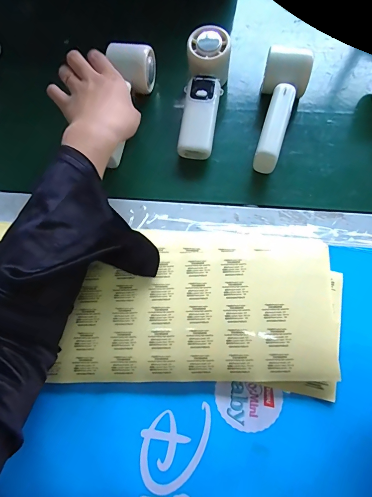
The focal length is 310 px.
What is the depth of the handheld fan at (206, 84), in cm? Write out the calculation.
Endpoints: (211, 24), (198, 160)
Physical size ≈ 17.7 cm
Size in pixels = sqrt((211 - 198)^2 + (160 - 24)^2) = 137 px
Distance = focal length * physical size / size in pixels = 310 * 17.7 / 137 = 40.1 cm
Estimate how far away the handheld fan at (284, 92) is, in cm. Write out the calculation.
Endpoints: (292, 47), (267, 174)
Physical size ≈ 15.8 cm
Size in pixels = sqrt((292 - 267)^2 + (174 - 47)^2) = 129 px
Distance = focal length * physical size / size in pixels = 310 * 15.8 / 129 = 38.0 cm
